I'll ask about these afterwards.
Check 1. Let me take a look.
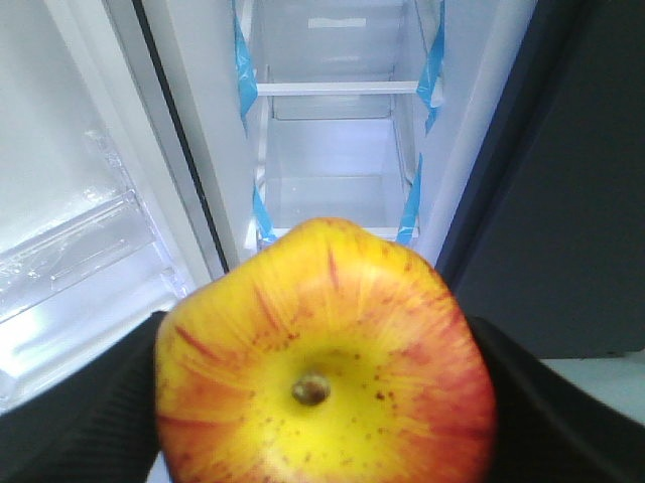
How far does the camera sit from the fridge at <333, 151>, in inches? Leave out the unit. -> 47.2
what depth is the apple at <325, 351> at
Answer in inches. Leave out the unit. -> 3.5
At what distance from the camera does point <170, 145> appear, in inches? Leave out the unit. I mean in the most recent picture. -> 21.5
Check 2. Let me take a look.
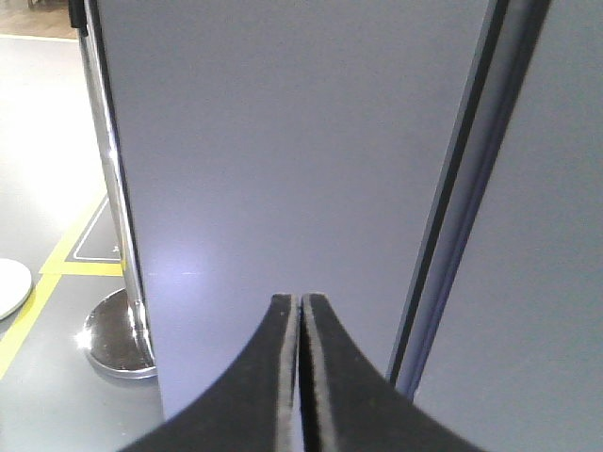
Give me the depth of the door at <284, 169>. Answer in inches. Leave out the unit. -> 21.2
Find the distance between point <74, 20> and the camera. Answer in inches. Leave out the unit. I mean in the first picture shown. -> 14.3
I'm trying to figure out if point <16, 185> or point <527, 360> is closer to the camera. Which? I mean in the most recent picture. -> point <527, 360>
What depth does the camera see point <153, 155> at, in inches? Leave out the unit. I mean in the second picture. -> 20.7
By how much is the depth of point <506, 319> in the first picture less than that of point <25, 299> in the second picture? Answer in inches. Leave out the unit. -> 15.5
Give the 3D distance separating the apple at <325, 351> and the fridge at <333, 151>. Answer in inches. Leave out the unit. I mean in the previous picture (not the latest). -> 44.4
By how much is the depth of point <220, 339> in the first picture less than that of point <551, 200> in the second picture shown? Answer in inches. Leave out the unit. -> 18.6
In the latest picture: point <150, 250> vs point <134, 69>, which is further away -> point <150, 250>
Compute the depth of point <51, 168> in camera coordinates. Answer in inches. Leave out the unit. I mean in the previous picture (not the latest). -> 18.9
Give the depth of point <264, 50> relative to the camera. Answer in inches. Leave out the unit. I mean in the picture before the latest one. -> 39.4
